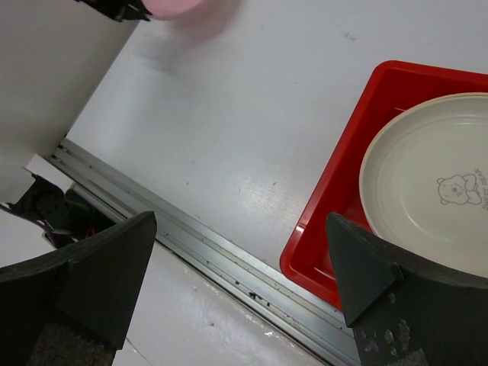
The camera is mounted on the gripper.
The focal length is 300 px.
With respect to the fingers, the cream plate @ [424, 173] is located on the right.
The forward offset of the cream plate from the gripper's fingertips along the approach axis is 5.4 in.
